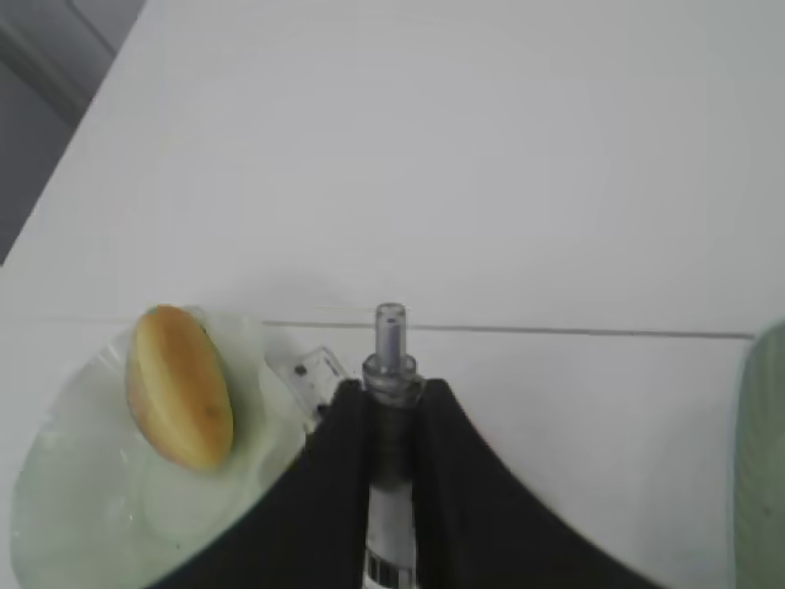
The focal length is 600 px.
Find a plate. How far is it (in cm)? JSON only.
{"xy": [74, 517], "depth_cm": 43.1}
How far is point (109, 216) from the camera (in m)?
0.667
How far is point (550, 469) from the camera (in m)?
0.352
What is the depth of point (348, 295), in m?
0.476
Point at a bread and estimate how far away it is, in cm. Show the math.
Location: (179, 387)
Edge pixels: (158, 305), (194, 468)
Span in the image = sqrt((194 - 158)^2 + (468 - 305)^2) = 167 px
Physical span ≈ 11.6 cm
Depth = focal length * physical span / span in the image = 600 * 11.6 / 167 = 41.7 cm
